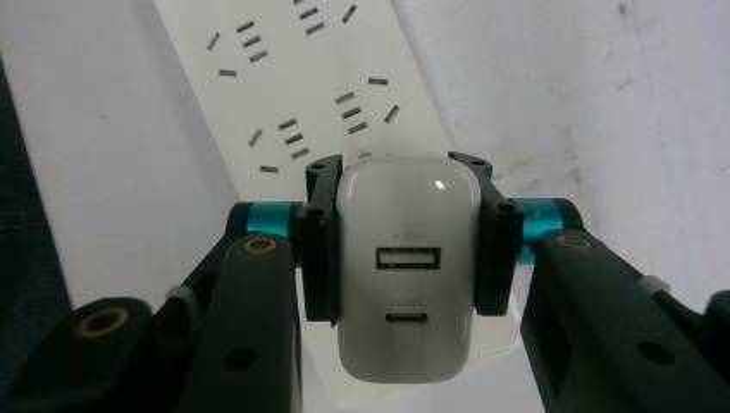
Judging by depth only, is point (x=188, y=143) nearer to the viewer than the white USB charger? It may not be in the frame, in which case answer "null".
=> No
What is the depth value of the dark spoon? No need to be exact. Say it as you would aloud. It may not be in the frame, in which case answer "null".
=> null
